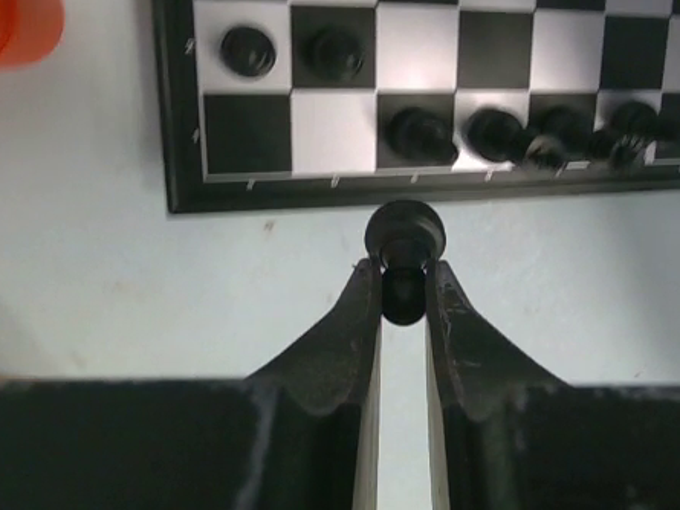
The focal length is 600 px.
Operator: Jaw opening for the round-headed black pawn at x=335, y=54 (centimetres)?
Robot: 2.3
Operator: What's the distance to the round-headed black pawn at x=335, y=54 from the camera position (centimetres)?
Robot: 24.1
